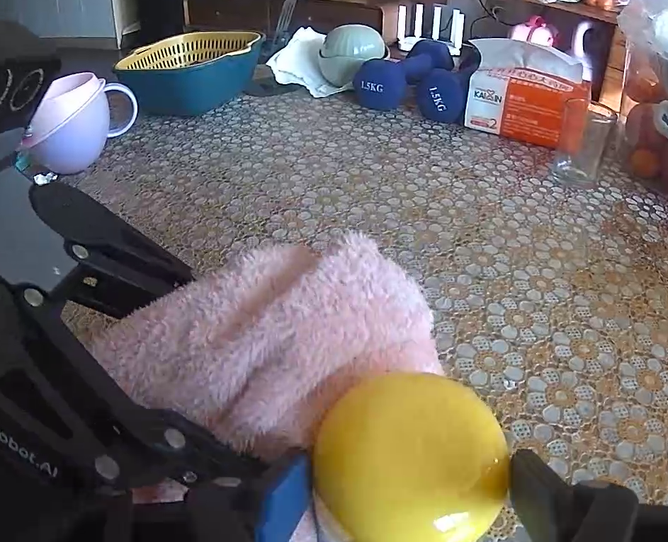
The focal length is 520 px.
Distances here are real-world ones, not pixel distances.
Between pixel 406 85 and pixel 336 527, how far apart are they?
579 millimetres

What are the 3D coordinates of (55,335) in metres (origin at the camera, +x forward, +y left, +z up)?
(0.145, 0.086, -0.017)

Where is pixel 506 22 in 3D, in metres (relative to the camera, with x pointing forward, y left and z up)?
(1.768, -0.609, 0.963)

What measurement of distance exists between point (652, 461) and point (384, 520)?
207 millimetres

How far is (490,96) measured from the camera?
529 mm

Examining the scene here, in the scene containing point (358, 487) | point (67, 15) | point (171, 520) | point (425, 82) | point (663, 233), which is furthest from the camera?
point (67, 15)

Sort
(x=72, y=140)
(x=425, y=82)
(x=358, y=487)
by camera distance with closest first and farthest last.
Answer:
(x=358, y=487), (x=72, y=140), (x=425, y=82)

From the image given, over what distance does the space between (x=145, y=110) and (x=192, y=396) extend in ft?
1.89

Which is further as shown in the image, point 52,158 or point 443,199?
point 52,158

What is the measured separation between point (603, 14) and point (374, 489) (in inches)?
67.90

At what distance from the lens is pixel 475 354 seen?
0.31 meters

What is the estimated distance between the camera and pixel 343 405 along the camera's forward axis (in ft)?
0.46

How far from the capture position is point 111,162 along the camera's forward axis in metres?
0.55

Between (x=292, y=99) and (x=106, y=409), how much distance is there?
0.57 m

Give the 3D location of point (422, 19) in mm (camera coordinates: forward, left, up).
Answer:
(1896, -312, 1001)

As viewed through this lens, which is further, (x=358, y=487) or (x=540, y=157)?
(x=540, y=157)

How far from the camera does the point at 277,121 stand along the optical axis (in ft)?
1.95

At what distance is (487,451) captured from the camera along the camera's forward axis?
12.6cm

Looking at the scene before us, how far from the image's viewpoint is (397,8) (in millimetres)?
1858

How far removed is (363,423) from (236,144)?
0.47 meters

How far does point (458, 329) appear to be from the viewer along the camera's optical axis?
0.33m

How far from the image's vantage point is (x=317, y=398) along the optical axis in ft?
0.52

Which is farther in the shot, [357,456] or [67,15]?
[67,15]
